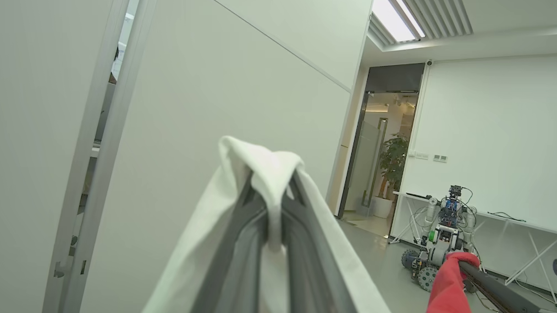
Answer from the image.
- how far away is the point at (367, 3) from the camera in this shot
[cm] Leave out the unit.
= 134.5
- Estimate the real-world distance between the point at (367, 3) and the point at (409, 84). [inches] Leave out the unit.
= 119.2
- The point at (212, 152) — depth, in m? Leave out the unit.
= 0.812
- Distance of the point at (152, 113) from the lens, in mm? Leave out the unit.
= 667
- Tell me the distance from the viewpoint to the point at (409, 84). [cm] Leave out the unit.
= 397.2
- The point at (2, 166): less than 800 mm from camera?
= Yes
